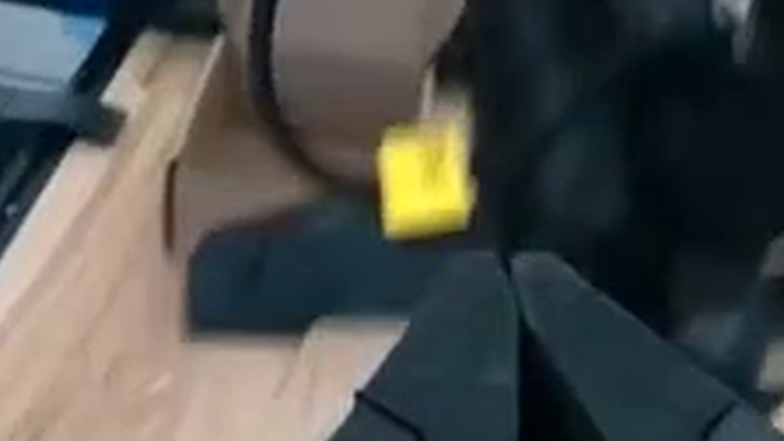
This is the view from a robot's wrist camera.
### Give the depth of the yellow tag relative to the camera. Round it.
Around 19 centimetres

